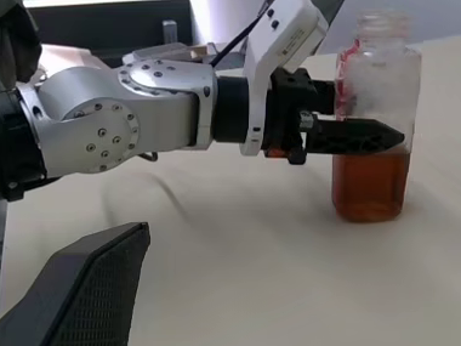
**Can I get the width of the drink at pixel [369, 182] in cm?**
Approximately 5.7 cm.

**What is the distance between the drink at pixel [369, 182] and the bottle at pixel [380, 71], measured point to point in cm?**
Straight line: 8.6 cm.

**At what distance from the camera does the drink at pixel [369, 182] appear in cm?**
37.2 cm or so.

